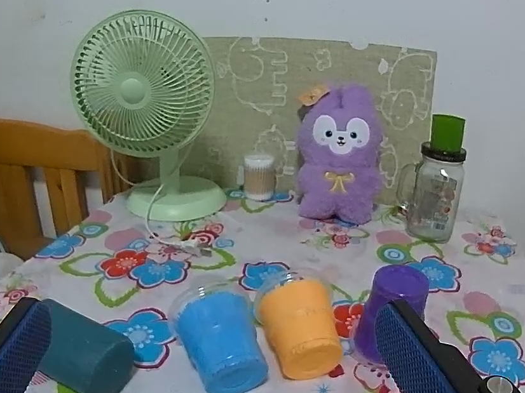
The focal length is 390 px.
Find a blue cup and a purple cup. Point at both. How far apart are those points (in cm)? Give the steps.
Blue cup: pixel (213, 324), depth ≈ 30.3 cm
Purple cup: pixel (407, 284), depth ≈ 30.5 cm
Difference in the image plane ≈ 17.1 cm
Depth difference = 30.5 − 30.3 = 0.2 cm
Total distance = √(difference in the image plane² + depth difference²) = √(17.1² + 0.2²) = 17.1 cm
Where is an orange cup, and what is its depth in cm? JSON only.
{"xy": [295, 301], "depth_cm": 32.3}
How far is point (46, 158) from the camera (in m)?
0.831
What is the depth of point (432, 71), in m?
0.575
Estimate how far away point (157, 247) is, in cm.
54.1
